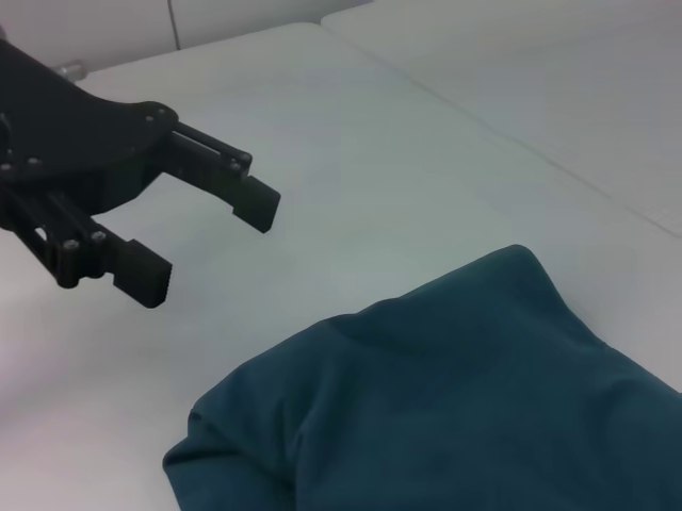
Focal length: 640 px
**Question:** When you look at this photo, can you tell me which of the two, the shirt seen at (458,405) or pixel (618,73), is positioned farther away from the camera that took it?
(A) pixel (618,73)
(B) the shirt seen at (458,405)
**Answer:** A

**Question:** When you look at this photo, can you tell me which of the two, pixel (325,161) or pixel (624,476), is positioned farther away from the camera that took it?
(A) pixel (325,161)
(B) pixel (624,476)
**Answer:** A

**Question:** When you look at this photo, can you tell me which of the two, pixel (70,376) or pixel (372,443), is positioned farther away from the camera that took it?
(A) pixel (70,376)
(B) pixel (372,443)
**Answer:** A

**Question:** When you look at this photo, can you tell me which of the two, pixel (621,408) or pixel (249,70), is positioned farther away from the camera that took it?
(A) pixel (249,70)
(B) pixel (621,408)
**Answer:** A

